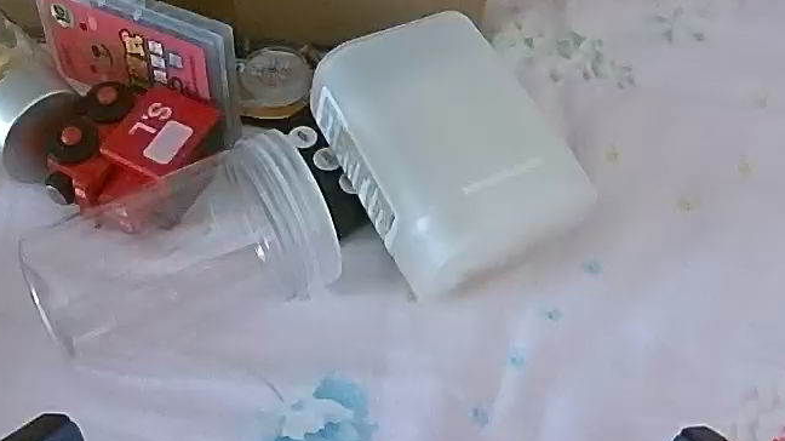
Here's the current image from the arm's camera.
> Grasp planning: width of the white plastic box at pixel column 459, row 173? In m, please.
roughly 0.065 m
